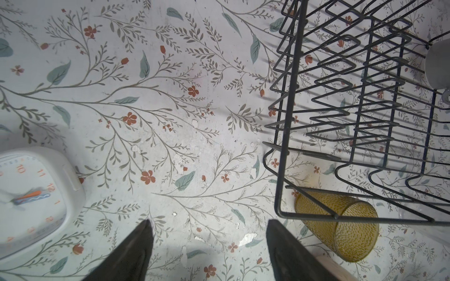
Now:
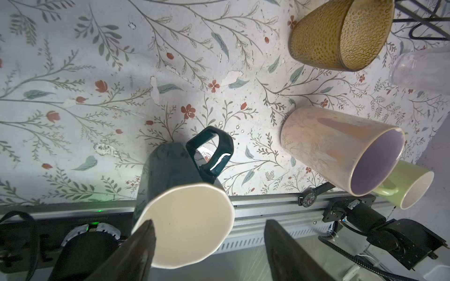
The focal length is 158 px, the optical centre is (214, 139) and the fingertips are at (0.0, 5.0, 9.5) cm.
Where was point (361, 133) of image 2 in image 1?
out of view
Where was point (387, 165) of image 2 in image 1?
out of view
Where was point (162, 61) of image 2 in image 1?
[192, 234]
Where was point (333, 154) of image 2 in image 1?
out of view
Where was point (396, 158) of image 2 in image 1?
out of view
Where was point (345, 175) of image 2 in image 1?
out of view
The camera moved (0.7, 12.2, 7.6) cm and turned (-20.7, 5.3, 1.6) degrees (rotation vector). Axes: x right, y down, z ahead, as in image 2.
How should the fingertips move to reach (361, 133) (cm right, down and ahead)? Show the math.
Same point in image 1: out of view, so can't triangulate
Estimated depth ≈ 17.3 cm
Right of the camera ≈ 16.3 cm
Down from the camera ≈ -0.6 cm
From the fingertips = (right, down, depth) − fingertips = (16.3, -0.6, 17.3) − (0.0, 5.0, 9.5) = (16.3, -5.6, 7.8) cm
Is that point where the fingertips would close? no
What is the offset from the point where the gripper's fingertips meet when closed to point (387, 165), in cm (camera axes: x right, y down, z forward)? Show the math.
Same point in image 1: out of view, so can't triangulate
Estimated depth ≈ 19.7 cm
Right of the camera ≈ 21.8 cm
Down from the camera ≈ 3.1 cm
From the fingertips = (right, down, depth) − fingertips = (21.8, 3.1, 19.7) − (0.0, 5.0, 9.5) = (21.8, -1.9, 10.2) cm
Is that point where the fingertips would close? no
